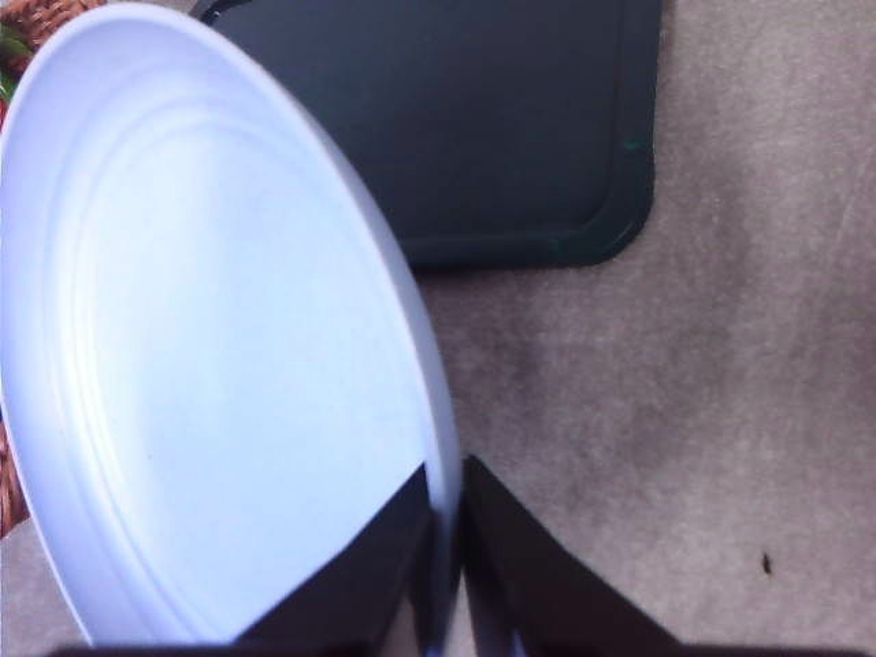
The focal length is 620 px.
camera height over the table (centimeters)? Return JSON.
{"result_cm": 20.5}
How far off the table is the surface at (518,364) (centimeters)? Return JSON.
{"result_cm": 0.0}
